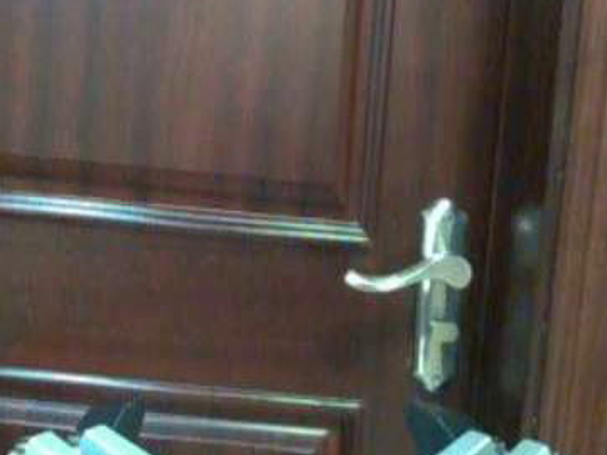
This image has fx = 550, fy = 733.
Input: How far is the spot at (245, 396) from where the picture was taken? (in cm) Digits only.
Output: 54.6
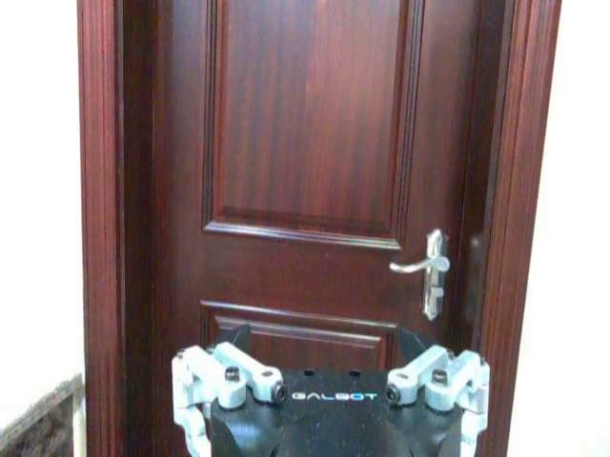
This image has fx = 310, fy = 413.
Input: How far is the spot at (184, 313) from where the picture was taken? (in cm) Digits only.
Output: 69.6
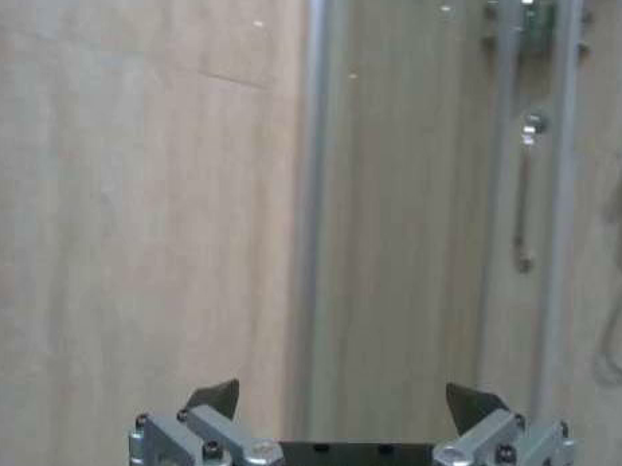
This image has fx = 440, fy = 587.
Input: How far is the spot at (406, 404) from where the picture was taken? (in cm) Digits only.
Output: 69.1
